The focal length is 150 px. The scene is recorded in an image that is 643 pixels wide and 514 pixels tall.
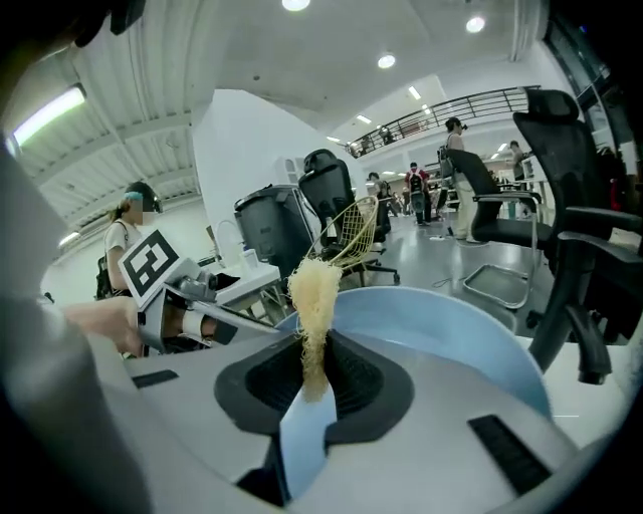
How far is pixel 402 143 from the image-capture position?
13.159 ft

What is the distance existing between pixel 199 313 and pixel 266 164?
2.715 m

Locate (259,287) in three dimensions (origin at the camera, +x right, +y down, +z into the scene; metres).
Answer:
(-0.297, 0.156, 0.714)

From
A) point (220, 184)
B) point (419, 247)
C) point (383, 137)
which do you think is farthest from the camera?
point (383, 137)

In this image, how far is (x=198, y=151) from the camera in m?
1.135

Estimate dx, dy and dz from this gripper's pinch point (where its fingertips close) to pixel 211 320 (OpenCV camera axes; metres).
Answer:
(-0.088, 0.004, 0.005)

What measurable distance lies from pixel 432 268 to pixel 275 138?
3.179m

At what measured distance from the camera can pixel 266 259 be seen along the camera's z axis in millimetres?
1271

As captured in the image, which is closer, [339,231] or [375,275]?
[339,231]

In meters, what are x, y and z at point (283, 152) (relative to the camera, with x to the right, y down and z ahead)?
(-0.665, -1.925, 2.452)

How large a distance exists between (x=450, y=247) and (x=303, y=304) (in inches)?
84.95

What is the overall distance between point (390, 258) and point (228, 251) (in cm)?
178.5

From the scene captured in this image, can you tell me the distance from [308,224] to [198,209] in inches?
158.89

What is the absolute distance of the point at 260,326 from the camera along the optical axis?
129 millimetres

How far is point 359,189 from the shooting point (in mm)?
3947

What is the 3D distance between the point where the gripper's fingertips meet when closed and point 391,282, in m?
1.329

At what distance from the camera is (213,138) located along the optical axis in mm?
1223

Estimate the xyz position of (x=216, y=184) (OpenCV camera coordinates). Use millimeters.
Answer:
(-1070, -746, 1312)

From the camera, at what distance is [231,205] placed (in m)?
1.437

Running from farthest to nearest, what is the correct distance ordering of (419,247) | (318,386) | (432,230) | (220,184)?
1. (432,230)
2. (419,247)
3. (220,184)
4. (318,386)

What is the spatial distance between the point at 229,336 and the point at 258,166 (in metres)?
2.675

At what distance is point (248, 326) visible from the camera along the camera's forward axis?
12.0 centimetres

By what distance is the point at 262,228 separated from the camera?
3.984 feet

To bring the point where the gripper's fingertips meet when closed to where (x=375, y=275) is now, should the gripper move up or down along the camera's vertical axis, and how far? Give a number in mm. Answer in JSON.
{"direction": "down", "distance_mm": 144}

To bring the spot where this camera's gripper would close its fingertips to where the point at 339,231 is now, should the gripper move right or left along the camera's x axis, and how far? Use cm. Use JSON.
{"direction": "right", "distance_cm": 14.6}

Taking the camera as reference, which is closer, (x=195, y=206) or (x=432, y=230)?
(x=432, y=230)

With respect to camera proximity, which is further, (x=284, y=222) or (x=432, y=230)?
(x=432, y=230)
